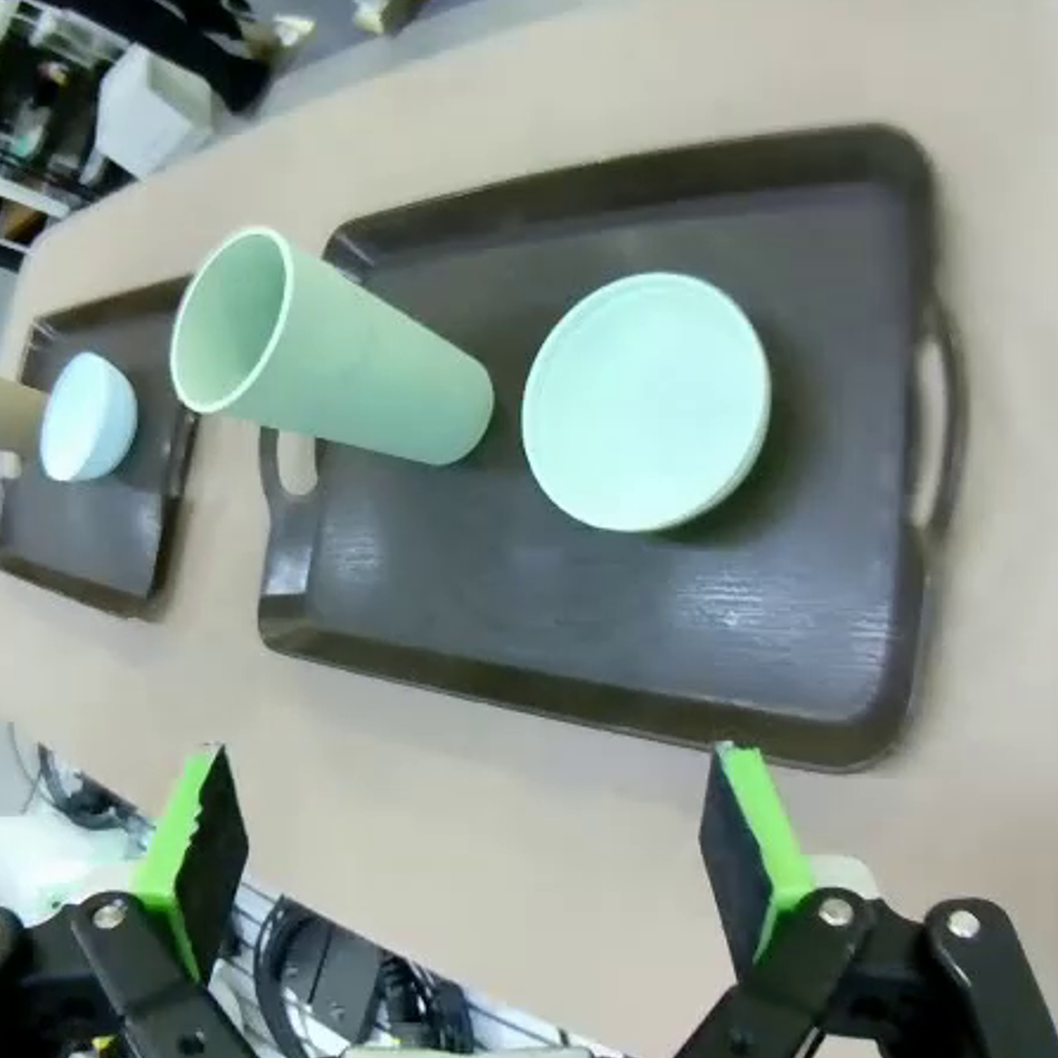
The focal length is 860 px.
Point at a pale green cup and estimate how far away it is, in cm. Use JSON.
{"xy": [285, 346], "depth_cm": 34.9}
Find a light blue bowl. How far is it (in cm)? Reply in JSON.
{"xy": [88, 424], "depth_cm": 68.0}
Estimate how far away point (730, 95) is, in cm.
41.2
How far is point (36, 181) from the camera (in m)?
2.67
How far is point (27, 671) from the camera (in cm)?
81.8
